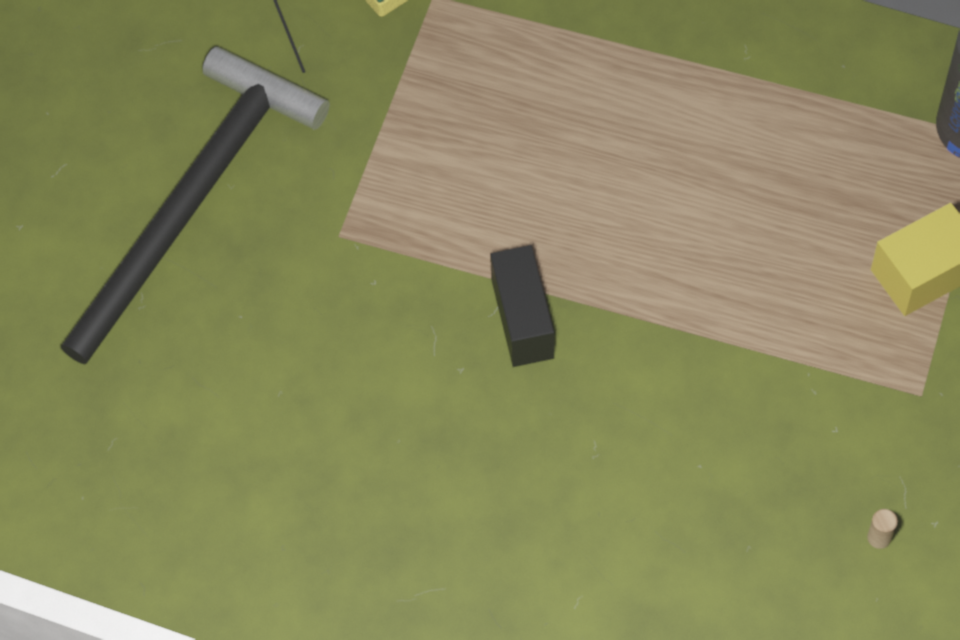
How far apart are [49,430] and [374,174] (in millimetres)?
344

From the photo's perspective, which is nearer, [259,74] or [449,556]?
[449,556]

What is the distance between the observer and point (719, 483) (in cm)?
190.9

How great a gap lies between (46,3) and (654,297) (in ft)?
1.962

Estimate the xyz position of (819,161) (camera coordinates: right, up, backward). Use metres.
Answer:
(0.283, 0.132, -2.035)

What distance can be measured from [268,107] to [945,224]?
0.570 m

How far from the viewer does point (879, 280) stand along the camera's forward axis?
1.981m

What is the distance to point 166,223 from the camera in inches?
78.70

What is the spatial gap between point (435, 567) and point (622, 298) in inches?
10.83

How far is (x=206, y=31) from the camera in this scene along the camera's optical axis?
6.927 feet

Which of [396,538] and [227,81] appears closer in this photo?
[396,538]

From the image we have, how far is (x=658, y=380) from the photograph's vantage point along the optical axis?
195.0 centimetres

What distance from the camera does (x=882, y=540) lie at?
1865 mm

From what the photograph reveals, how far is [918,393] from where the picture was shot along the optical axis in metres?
1.938

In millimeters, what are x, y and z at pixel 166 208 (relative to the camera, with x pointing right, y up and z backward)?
(-257, 92, -2006)

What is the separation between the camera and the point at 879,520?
1852mm
